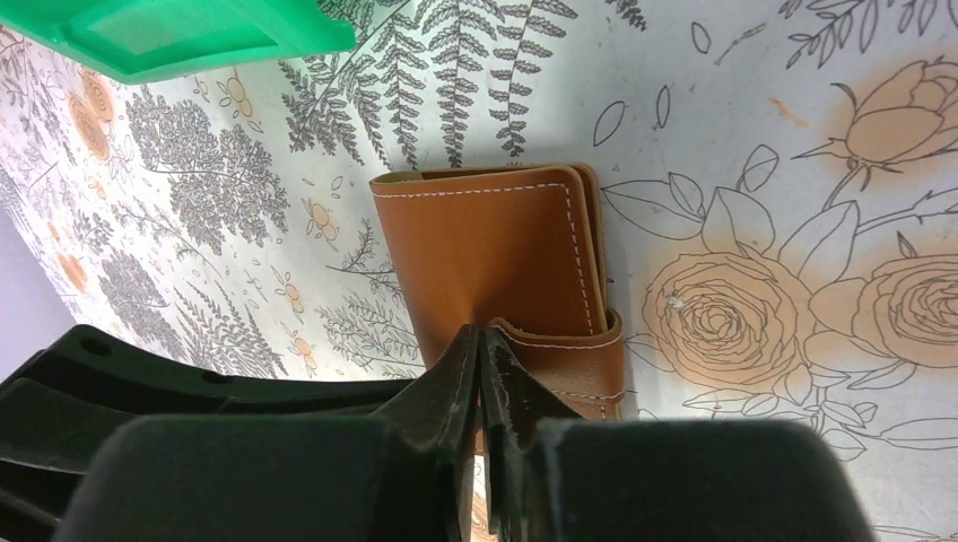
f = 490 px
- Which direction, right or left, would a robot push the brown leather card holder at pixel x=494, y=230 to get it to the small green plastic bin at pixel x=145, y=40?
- Left.
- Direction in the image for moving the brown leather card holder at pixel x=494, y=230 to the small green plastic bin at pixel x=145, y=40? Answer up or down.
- Up.
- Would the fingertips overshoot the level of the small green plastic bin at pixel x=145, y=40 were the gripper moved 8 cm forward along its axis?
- Yes.
